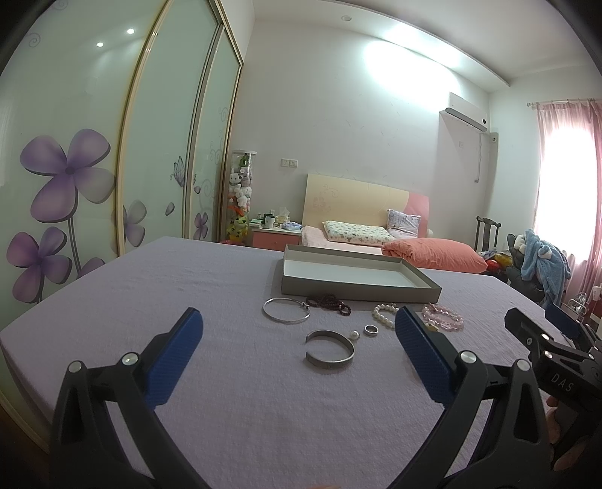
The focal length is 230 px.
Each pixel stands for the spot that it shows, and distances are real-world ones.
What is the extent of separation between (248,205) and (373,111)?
1.76 m

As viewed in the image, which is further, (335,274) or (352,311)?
(335,274)

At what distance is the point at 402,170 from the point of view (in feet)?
7.89

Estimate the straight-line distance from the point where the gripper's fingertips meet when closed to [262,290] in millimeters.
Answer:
282

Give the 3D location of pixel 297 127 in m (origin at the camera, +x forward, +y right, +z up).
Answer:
(2.244, -0.034, 1.262)

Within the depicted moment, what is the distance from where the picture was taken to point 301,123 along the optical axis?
223.7 cm

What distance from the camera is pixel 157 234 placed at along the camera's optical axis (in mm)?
1182

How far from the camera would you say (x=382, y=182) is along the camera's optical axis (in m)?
2.44

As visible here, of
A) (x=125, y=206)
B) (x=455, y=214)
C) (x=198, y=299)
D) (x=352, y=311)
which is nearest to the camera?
(x=198, y=299)

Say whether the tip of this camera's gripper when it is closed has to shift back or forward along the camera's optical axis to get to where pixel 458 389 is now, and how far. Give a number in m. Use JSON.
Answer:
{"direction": "back", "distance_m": 0.081}

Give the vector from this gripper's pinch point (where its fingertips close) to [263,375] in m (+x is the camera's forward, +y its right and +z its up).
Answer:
(0.084, -0.038, -0.102)

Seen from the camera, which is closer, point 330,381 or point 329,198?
point 330,381

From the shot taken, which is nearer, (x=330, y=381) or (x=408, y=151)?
(x=330, y=381)

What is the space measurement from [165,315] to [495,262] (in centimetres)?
277.1

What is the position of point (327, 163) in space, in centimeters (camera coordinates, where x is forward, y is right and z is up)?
(236.1, 29.6, 87.5)

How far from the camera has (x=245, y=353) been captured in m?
0.24

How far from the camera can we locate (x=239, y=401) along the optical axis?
6.84 inches

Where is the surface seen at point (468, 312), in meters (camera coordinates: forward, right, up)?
(0.386, 0.364, -0.144)

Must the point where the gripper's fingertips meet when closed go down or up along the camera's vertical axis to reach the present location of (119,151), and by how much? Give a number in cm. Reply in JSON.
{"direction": "up", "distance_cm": 41.3}

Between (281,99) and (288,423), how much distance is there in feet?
8.71

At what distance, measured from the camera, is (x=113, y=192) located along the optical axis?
27.17 inches

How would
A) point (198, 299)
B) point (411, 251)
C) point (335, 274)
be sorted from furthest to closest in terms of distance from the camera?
point (411, 251) → point (335, 274) → point (198, 299)

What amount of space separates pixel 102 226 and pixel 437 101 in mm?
3476

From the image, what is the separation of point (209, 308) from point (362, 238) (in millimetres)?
1863

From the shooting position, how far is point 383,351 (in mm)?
272

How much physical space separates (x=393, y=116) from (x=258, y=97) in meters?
1.55

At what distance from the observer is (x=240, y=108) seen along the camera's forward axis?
2.15 m
